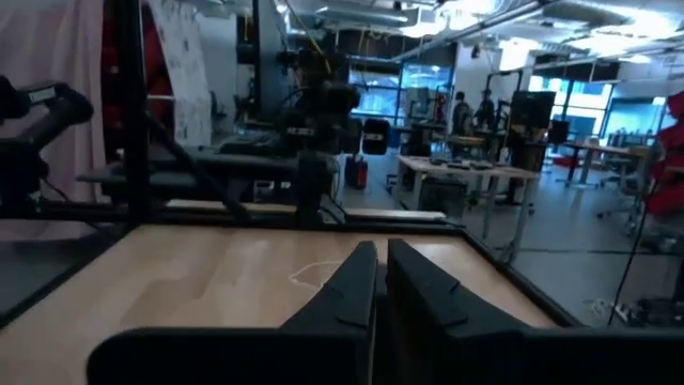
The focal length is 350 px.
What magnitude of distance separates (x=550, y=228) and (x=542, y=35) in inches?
122.20

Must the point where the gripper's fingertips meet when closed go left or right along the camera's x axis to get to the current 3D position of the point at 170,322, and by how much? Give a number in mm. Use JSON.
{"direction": "left", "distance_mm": 233}

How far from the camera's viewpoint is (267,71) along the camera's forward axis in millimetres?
1063

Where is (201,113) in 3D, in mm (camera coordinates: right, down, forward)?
(-1085, -611, 2600)

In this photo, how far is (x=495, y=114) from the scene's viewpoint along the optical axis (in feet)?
15.40

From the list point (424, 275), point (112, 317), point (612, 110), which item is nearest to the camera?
point (424, 275)

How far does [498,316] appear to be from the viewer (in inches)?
2.38

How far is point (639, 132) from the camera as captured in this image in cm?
492.4

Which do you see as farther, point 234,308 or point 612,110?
point 612,110

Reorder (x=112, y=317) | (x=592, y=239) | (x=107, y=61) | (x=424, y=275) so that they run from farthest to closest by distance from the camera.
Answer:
(x=592, y=239) → (x=107, y=61) → (x=112, y=317) → (x=424, y=275)

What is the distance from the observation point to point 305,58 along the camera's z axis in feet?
3.85

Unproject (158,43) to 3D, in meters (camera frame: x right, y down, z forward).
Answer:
(-1.127, -0.916, 2.067)

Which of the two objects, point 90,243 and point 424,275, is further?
point 90,243

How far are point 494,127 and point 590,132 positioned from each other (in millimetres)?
1980

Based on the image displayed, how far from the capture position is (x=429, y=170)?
118.30 inches

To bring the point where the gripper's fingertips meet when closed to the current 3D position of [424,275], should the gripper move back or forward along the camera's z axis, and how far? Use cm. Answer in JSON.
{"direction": "back", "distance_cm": 3.1}

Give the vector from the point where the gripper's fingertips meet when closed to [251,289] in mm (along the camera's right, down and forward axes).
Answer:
(-154, 128, 423)

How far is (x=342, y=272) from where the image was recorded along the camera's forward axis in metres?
0.08

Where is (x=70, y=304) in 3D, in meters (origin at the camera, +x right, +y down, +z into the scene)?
(-0.366, 0.146, 0.453)

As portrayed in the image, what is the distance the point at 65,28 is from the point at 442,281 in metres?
2.61

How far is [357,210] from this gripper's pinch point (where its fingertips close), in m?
0.85

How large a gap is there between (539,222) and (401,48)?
3.29 m

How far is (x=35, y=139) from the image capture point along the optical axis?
0.70 meters

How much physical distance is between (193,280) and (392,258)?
529 mm

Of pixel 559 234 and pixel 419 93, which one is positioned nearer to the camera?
pixel 559 234

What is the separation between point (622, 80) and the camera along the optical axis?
16.866 ft

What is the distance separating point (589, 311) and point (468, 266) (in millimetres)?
2290
